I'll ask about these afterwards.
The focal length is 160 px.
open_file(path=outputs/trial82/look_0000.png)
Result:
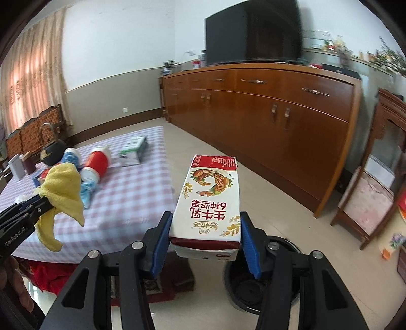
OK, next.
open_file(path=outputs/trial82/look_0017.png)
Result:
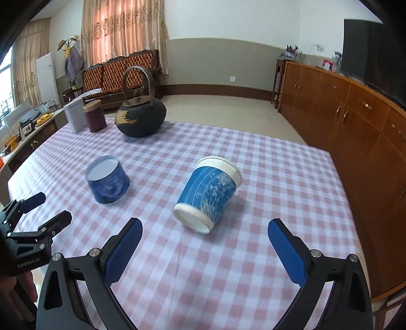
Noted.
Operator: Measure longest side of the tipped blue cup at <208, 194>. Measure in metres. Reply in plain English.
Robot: 0.10m, roughly.
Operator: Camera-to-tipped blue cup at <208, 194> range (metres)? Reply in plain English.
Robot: Close to 0.17m.
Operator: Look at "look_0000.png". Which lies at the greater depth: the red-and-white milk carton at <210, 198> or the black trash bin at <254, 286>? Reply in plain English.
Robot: It's the black trash bin.
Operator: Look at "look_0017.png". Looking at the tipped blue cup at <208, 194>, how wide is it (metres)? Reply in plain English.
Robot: Looks like 0.05m.
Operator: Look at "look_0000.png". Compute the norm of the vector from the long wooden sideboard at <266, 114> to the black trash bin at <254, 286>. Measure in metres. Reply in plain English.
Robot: My estimate is 0.88m.
